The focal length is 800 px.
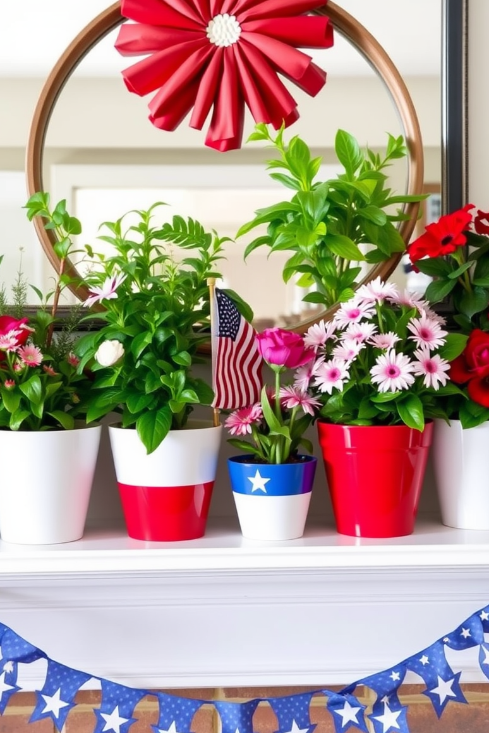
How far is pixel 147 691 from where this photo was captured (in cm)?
100

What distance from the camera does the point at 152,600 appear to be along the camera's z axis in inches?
40.6

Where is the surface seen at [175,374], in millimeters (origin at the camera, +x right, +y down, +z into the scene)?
(-82, 9, 955)

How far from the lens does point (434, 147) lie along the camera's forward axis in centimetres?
115

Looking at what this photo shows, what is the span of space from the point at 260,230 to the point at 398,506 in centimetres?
42

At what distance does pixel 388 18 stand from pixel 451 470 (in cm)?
65

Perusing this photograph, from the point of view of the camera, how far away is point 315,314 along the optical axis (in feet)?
3.69

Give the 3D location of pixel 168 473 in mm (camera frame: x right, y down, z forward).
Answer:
(-92, 130, 960)

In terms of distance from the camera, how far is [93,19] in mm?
1111

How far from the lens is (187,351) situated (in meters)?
1.01

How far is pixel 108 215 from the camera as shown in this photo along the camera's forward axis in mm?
1109

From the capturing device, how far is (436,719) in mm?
1182

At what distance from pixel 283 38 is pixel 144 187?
0.28 metres

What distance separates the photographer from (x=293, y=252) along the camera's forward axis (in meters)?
1.12

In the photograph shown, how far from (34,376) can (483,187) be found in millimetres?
698

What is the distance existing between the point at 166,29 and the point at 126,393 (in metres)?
0.51

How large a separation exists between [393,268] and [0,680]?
0.76 metres

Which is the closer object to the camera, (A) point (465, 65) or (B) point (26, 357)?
(B) point (26, 357)

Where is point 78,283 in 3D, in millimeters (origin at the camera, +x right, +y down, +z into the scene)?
(-219, -109, 1050)
